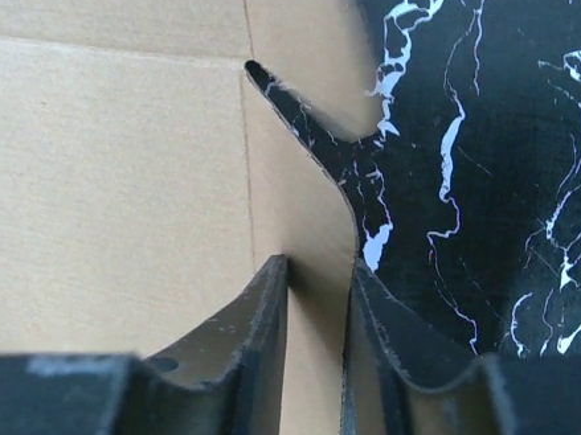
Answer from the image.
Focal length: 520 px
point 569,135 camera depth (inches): 10
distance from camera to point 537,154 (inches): 11
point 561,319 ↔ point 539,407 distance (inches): 10
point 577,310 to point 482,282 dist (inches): 2
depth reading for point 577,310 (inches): 10
